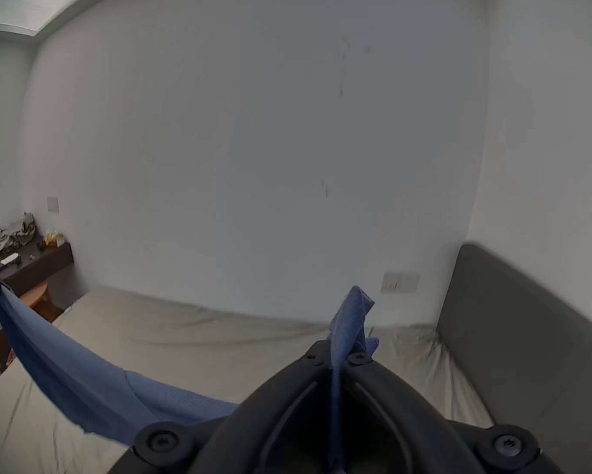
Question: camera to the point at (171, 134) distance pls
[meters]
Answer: 0.963

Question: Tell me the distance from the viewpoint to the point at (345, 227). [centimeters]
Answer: 99.0

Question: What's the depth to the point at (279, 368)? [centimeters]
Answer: 84.6

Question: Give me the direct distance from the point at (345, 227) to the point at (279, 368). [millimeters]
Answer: 619

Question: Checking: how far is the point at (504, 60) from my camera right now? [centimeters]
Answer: 58.3

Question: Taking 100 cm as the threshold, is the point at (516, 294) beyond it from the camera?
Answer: No.

